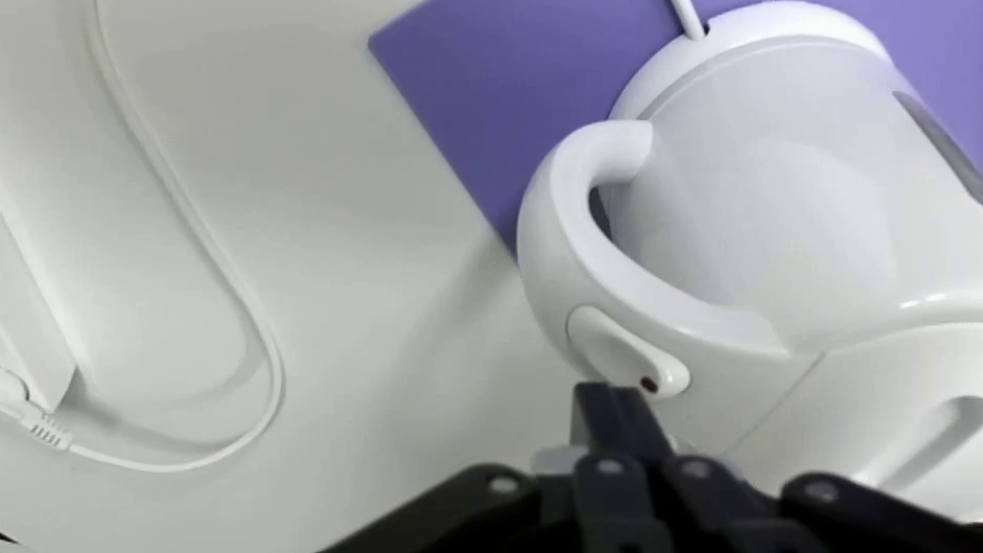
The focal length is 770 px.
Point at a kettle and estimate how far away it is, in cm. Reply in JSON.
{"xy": [773, 203], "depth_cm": 23.9}
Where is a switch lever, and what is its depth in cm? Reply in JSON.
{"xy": [619, 351], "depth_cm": 22.1}
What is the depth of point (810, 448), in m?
0.228
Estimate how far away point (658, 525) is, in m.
0.103
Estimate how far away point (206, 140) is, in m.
0.352
